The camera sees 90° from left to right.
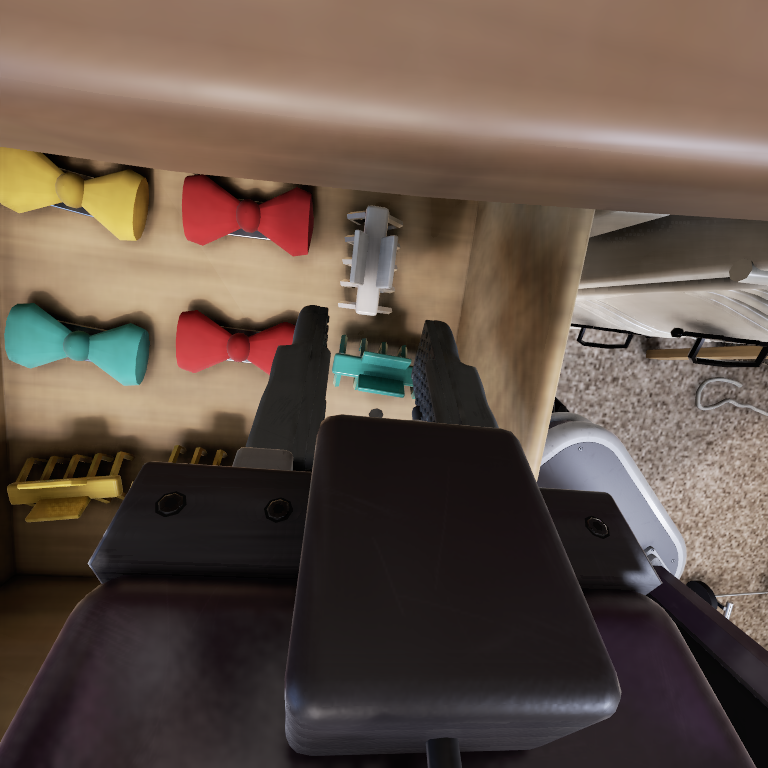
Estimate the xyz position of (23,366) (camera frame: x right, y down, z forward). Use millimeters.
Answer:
(-205, -10, 216)

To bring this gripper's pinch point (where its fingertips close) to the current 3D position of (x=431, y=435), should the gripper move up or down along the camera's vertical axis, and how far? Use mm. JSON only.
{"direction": "down", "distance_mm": 25}

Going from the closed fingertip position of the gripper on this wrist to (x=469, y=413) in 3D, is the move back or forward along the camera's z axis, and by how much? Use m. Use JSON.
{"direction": "back", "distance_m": 0.048}

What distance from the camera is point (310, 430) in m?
0.096

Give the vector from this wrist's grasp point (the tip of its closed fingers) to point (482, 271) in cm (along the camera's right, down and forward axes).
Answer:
(5.9, -4.4, 5.1)

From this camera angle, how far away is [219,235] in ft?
0.671

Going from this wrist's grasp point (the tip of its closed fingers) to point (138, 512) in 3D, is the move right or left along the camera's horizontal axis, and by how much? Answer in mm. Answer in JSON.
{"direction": "left", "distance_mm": 36}

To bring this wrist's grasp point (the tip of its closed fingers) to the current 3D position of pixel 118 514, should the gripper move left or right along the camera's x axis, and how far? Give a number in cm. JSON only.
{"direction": "left", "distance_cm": 3.8}

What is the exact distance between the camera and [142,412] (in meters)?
0.228

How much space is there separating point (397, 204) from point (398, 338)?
3.06 inches

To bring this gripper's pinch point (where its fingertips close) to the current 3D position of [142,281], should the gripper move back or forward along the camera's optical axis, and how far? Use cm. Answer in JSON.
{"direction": "forward", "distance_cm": 5.7}

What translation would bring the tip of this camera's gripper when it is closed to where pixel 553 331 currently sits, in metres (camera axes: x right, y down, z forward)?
(0.065, -0.002, -0.021)

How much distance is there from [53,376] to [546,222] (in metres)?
0.270

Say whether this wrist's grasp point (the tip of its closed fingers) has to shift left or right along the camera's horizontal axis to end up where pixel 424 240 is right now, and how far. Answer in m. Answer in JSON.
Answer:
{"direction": "right", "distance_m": 0.029}

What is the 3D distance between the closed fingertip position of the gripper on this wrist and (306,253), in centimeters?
8.7

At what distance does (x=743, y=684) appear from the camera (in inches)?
20.39

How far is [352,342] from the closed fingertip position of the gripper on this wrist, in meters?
0.079

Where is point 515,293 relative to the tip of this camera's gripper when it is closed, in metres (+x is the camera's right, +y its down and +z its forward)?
(0.062, -0.022, 0.009)

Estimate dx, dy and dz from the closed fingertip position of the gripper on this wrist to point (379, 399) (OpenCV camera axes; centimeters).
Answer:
(0.2, 2.7, 8.6)

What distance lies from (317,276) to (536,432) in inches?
5.93
